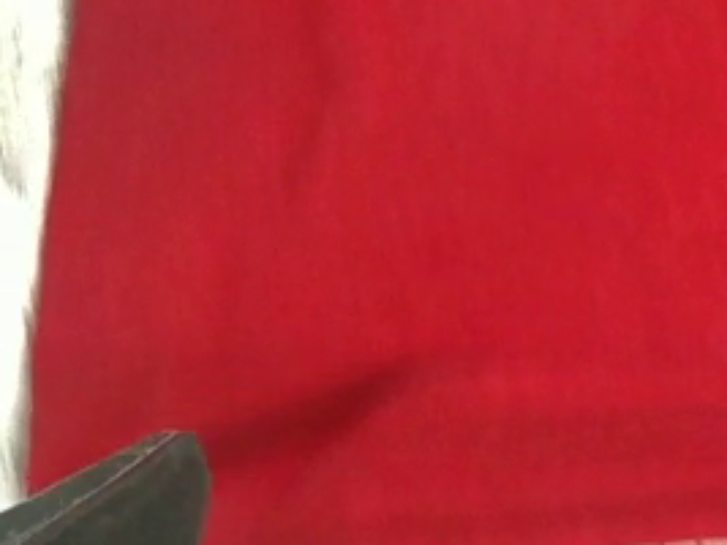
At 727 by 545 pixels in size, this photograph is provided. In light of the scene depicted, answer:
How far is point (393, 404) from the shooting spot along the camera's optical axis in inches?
11.72

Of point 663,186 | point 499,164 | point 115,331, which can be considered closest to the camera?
point 115,331

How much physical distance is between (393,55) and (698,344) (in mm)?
145

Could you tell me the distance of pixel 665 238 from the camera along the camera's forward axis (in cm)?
32.6

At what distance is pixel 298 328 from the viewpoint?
0.924 ft

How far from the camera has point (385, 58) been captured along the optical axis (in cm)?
27.4

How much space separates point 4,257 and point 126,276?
0.087 feet

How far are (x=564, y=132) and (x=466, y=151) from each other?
0.104 feet

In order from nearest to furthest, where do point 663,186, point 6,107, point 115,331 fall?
point 6,107, point 115,331, point 663,186

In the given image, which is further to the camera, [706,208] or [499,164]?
[706,208]

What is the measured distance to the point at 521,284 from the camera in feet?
1.007

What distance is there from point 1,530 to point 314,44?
0.582ft

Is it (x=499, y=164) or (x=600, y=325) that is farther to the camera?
(x=600, y=325)

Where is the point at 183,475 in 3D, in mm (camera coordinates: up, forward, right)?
(-27, 147, -24)

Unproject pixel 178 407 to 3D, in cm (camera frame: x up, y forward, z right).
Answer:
(-3.4, 27.3, -4.5)

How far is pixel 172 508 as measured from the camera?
14.2 cm

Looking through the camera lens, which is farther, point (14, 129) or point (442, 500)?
point (442, 500)

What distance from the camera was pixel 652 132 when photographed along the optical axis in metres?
0.313

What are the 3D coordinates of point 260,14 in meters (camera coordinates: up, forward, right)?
(0.060, 0.259, -0.023)

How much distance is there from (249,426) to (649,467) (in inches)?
5.59

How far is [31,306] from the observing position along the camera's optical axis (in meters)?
0.254

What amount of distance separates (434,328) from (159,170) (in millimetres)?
87

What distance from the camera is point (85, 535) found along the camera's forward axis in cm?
11.4
